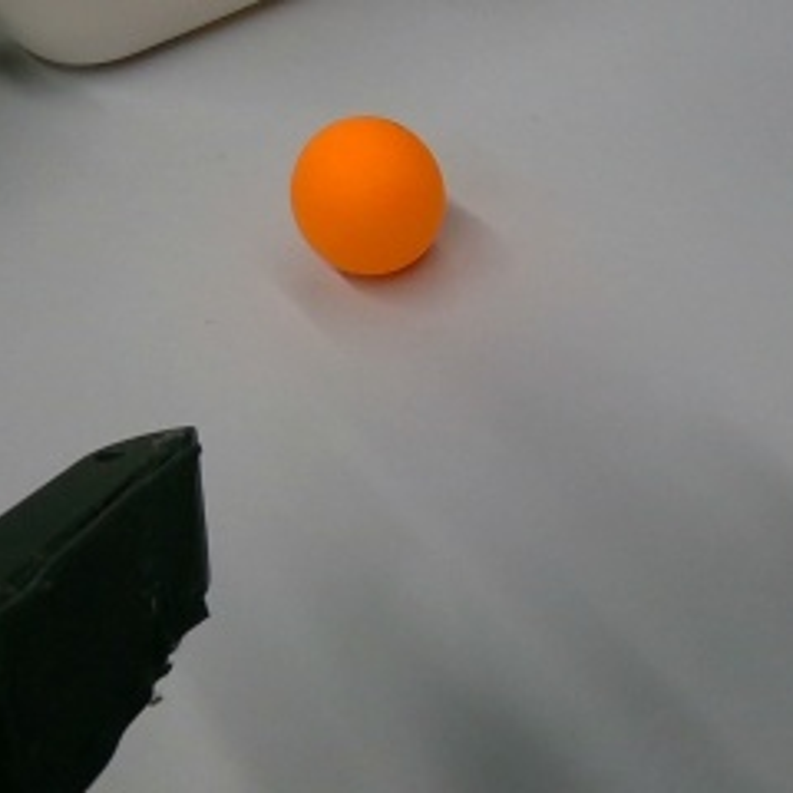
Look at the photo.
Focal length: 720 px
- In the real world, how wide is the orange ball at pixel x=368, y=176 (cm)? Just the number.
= 3.8
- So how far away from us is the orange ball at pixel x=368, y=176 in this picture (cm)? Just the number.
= 17.4
